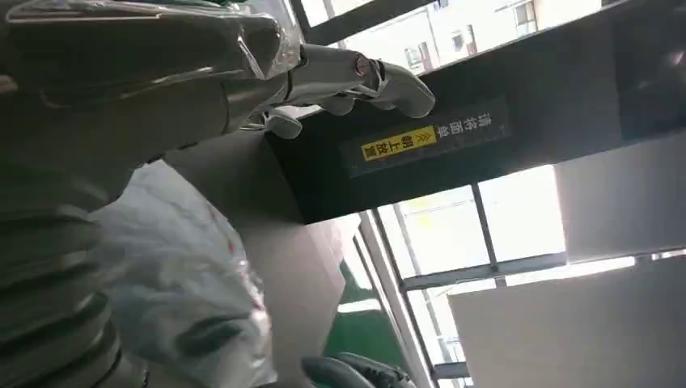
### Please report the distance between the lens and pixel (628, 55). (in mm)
388 millimeters.

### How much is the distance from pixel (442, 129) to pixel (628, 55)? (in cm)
21.6 centimeters.

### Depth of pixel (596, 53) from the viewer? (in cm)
39.4 centimeters.

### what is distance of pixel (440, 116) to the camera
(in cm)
46.1 centimeters.

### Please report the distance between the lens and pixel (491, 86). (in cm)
43.3 centimeters.

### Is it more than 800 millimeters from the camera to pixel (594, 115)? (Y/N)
N.

